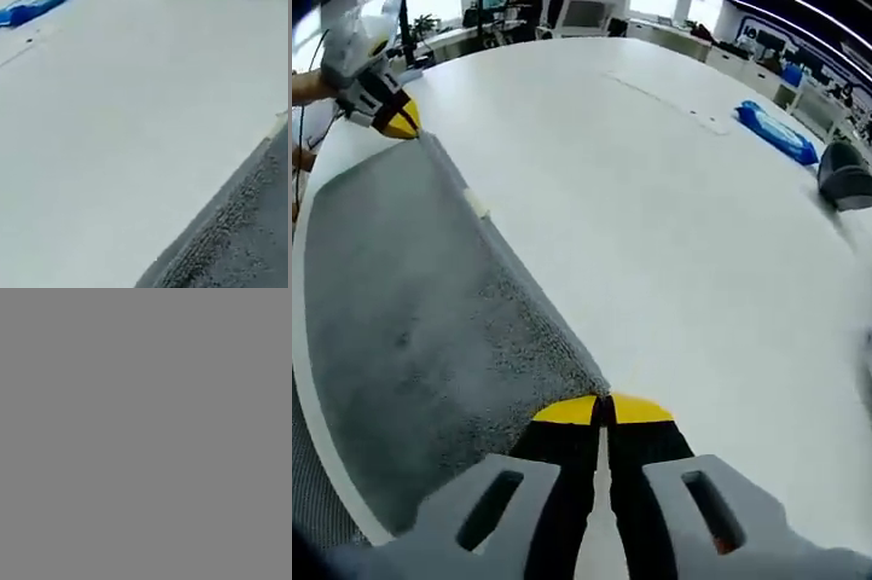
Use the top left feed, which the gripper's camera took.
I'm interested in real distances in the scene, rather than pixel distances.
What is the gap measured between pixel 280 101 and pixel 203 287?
0.17 metres

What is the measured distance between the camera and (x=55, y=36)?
35.5cm

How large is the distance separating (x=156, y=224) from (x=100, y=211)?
3.5 cm

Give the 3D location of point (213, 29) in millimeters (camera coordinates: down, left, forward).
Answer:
(-151, -86, 323)

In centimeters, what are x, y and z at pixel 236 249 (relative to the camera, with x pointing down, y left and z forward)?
(5.2, -4.8, 12.7)

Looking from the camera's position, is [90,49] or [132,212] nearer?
[132,212]

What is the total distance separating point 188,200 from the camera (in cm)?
15.9

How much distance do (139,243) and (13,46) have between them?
0.36 m

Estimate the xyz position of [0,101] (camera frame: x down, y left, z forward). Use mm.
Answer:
(-50, 148, 258)

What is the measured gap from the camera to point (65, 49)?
0.32 m

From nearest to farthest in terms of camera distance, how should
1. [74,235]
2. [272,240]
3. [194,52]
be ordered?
1. [272,240]
2. [74,235]
3. [194,52]

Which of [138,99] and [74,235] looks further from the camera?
[138,99]

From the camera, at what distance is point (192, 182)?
168 millimetres

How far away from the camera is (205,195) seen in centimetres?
16.1

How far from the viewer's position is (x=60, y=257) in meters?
0.14

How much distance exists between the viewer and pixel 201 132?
196mm

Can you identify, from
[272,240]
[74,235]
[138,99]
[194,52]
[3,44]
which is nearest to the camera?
[272,240]

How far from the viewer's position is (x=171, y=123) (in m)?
0.20

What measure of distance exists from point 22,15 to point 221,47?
35.8 centimetres

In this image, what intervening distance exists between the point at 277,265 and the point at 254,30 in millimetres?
308

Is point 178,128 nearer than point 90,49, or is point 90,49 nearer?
point 178,128

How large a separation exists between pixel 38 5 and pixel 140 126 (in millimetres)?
394

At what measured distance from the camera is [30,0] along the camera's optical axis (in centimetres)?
46.7
